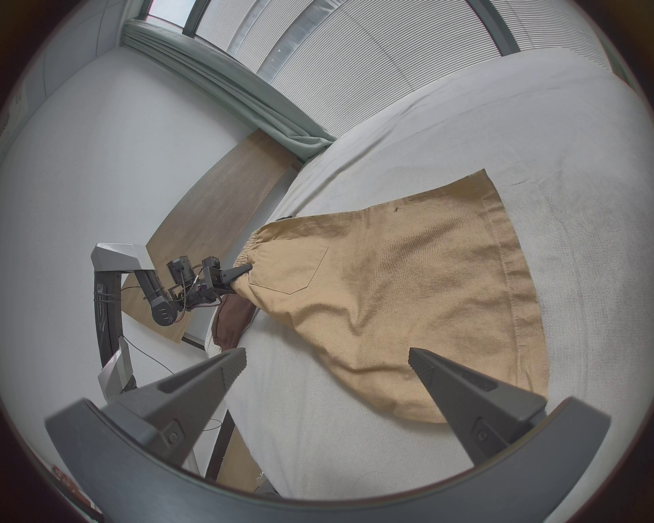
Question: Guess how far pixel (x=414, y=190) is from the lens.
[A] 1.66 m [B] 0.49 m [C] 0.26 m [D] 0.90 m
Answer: C

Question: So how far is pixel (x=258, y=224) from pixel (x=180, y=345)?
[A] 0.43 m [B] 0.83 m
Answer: B

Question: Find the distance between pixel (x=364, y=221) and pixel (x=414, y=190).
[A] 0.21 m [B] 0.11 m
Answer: B

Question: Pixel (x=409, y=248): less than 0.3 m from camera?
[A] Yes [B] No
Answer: A

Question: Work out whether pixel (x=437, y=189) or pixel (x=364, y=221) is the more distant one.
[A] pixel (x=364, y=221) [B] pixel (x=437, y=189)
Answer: A

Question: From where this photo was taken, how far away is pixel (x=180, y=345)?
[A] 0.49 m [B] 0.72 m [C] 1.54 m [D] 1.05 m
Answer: B

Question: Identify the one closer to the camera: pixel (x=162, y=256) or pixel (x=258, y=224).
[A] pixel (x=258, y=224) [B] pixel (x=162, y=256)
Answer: B

